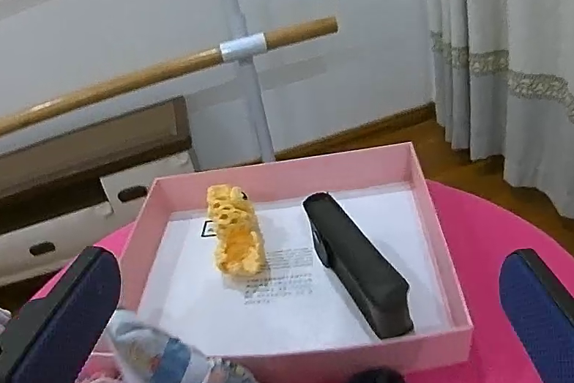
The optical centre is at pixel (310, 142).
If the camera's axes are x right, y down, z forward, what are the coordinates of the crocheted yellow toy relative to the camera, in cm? (-6.6, 10.5, 40.4)
